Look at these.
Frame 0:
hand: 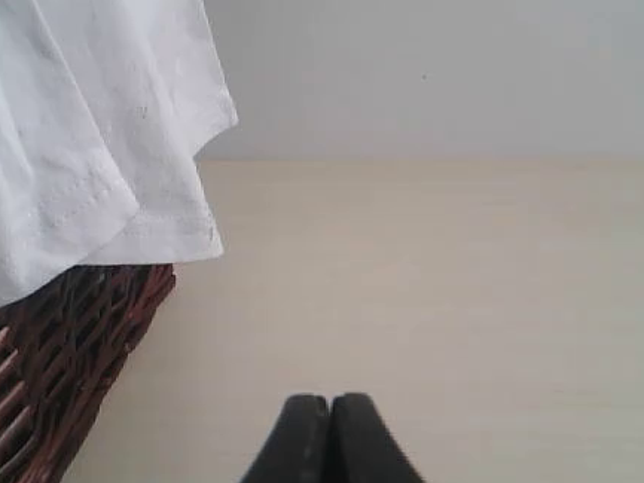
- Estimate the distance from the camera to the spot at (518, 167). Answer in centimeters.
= 67.8
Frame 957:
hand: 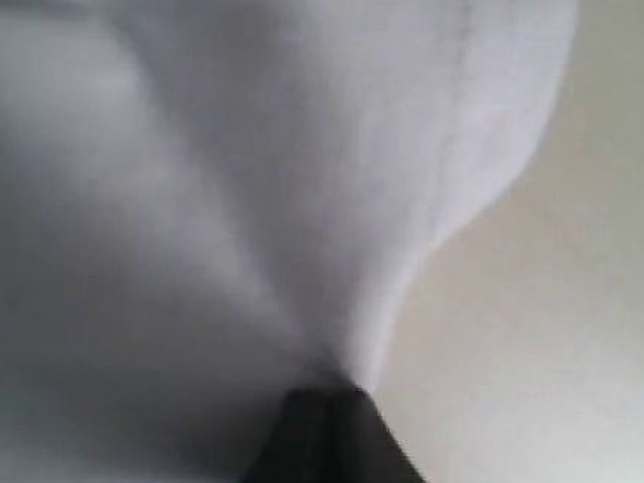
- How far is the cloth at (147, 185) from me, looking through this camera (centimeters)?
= 11.2
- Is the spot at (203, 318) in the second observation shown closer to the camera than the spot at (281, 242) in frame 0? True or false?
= true
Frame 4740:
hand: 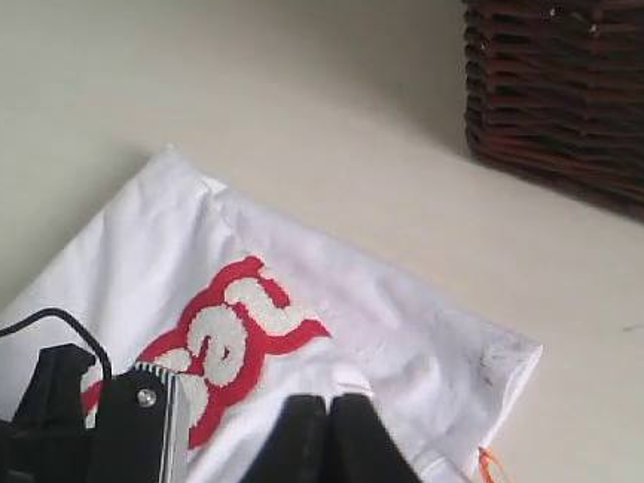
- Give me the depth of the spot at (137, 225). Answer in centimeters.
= 49.4
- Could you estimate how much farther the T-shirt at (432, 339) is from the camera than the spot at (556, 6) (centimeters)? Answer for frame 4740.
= 10.6
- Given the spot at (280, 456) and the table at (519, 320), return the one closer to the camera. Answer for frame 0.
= spot at (280, 456)
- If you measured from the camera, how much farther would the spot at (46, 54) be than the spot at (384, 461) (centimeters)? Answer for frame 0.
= 12.6
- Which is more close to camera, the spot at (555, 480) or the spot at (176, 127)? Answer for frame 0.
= spot at (176, 127)
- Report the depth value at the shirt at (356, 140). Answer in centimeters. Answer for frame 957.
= 11.8
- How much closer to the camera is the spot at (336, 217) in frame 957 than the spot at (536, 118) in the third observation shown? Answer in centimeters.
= 28.1
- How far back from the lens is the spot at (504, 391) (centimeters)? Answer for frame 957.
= 13.6
